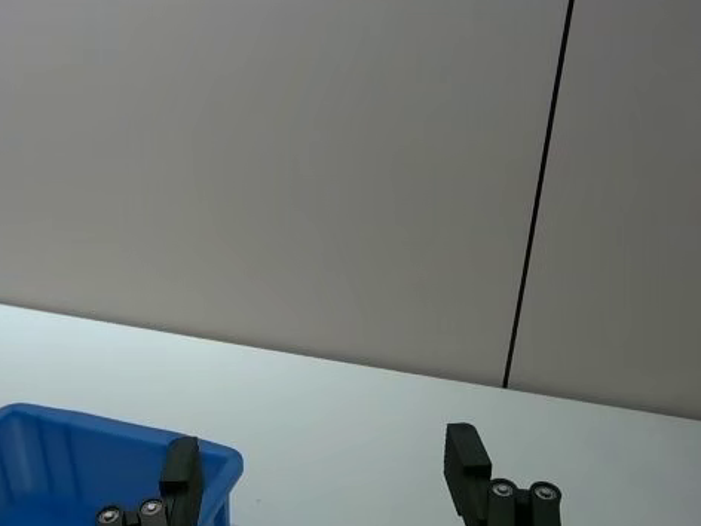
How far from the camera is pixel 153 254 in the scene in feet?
2.036

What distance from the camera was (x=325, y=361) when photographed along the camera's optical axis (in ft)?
1.956

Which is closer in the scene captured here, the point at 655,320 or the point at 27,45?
the point at 655,320

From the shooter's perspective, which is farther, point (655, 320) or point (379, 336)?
point (379, 336)

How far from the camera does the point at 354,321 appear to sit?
23.43 inches

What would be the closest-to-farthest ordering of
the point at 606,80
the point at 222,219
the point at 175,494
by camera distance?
the point at 175,494 → the point at 606,80 → the point at 222,219

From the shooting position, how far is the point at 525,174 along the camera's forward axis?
0.512 metres

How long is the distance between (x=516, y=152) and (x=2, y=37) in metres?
0.510

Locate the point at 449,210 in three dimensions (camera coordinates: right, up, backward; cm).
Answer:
(8.8, 4.7, -53.7)

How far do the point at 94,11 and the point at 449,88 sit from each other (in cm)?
34.7

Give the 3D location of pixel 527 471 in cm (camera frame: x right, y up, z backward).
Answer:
(13.8, -16.3, -45.7)

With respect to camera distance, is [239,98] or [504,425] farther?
[239,98]

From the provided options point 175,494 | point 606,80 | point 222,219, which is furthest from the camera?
point 222,219

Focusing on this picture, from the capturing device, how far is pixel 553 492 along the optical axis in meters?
0.142

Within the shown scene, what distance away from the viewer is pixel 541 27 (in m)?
0.477

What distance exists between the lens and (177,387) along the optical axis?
0.539m

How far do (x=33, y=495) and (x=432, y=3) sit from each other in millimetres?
485

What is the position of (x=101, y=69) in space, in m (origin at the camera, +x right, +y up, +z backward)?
(-0.246, 0.192, -0.572)

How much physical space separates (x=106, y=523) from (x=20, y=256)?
0.628 metres

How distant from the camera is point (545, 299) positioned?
54.0cm

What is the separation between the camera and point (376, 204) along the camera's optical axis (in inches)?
21.70

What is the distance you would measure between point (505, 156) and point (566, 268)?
0.367ft

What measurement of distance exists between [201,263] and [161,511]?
0.496 metres
